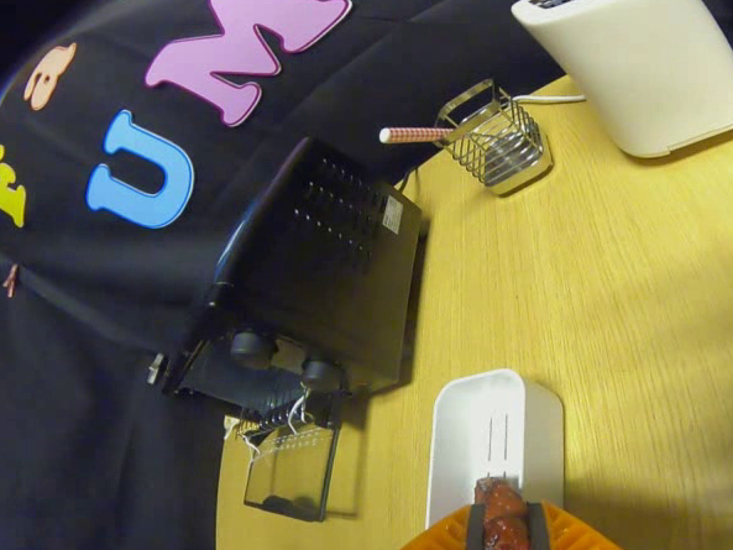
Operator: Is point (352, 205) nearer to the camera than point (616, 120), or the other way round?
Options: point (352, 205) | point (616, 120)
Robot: point (616, 120)
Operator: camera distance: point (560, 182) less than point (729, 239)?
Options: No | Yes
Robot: No
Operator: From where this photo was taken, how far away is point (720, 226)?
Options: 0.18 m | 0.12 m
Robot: 0.18 m
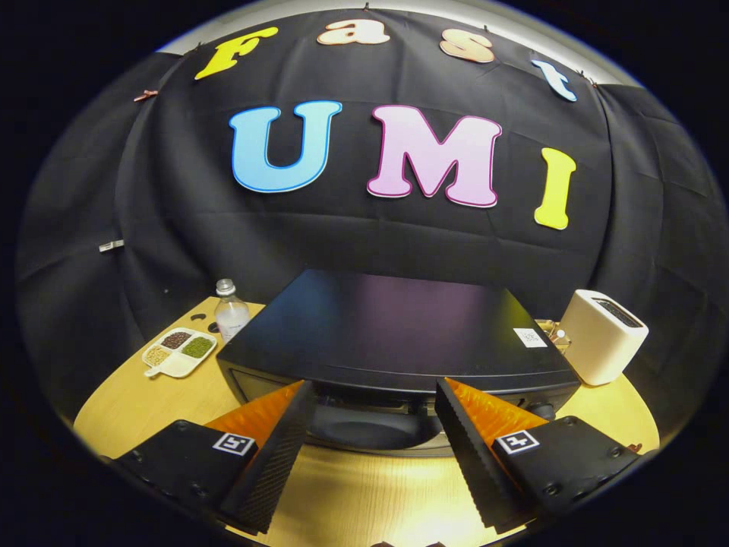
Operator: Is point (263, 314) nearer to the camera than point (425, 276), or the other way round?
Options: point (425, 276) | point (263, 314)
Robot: point (263, 314)
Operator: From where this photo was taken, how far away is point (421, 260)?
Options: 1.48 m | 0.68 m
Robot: 0.68 m
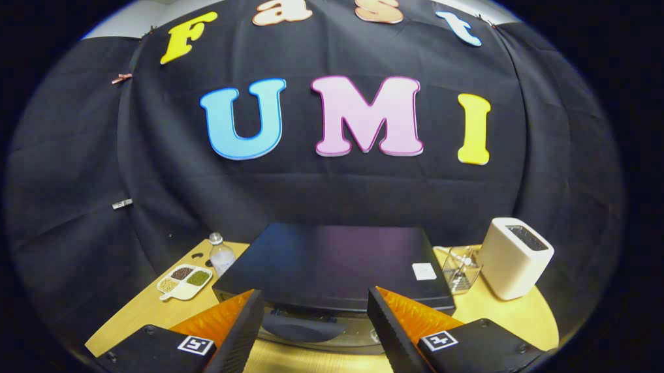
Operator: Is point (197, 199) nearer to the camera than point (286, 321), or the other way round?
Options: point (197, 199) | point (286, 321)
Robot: point (286, 321)
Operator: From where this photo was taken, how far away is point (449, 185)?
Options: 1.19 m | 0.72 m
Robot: 0.72 m
